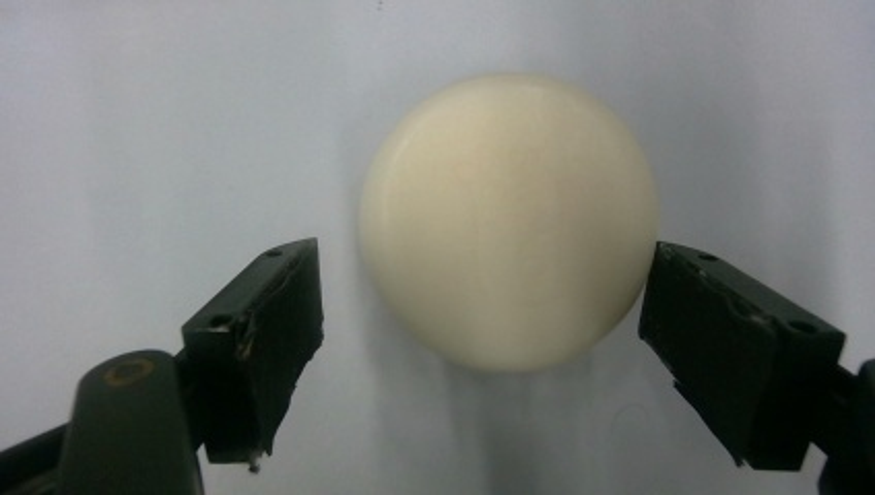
What's the grasp width for the round cream soap bar?
1) 1.4 inches
2) 2.5 inches
2

At what distance from the camera does the round cream soap bar appear?
1) 5.0 inches
2) 3.6 inches
2

